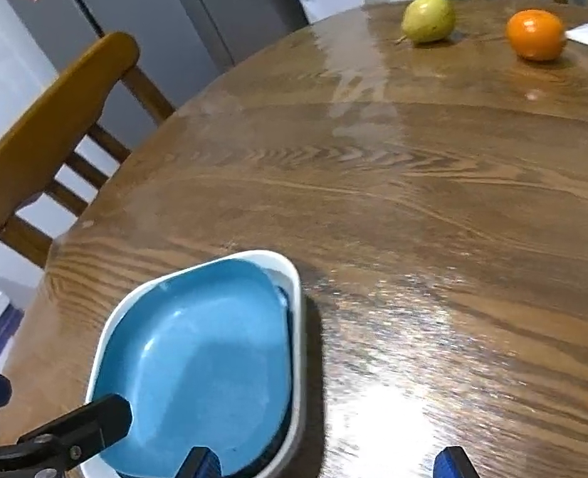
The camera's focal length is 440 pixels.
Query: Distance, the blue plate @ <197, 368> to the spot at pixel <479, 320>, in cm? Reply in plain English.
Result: Somewhere around 16.1cm.
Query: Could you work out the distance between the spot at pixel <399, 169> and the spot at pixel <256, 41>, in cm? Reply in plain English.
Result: ~120.7cm
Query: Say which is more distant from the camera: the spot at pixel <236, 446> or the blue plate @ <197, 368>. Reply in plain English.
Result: Farther: the blue plate @ <197, 368>
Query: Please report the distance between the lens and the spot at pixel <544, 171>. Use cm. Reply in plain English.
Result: Roughly 26.8cm.
